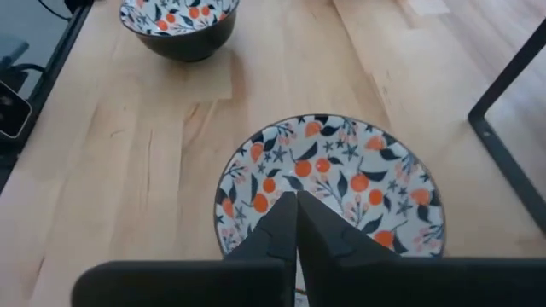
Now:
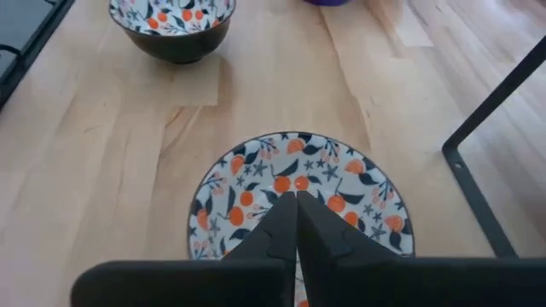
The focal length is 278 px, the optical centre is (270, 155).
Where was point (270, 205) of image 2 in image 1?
[292, 190]
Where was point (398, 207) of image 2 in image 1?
[424, 180]
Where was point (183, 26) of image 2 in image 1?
[191, 23]
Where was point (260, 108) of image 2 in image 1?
[275, 96]
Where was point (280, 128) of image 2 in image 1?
[296, 112]
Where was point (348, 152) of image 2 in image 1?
[367, 129]
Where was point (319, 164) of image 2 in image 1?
[339, 144]
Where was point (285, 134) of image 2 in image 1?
[301, 117]
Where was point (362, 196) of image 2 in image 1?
[385, 172]
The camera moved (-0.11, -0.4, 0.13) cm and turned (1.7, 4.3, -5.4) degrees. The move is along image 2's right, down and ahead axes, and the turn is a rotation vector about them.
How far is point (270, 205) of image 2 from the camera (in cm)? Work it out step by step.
Same point in image 1: (292, 190)
Lens distortion: small
Corrected for the turn = (292, 190) rotated by (-1.7, -4.3, 5.4) degrees = (267, 199)
Parallax in y = 199 - 205 = -6 px, too small to triangulate
Estimated depth ≈ 19.7 cm
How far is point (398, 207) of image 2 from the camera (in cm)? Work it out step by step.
Same point in image 1: (424, 180)
Lens distortion: small
Corrected for the turn = (424, 180) rotated by (-1.7, -4.3, 5.4) degrees = (395, 200)
Parallax in y = 200 - 207 = -7 px, too small to triangulate
Estimated depth ≈ 15.7 cm
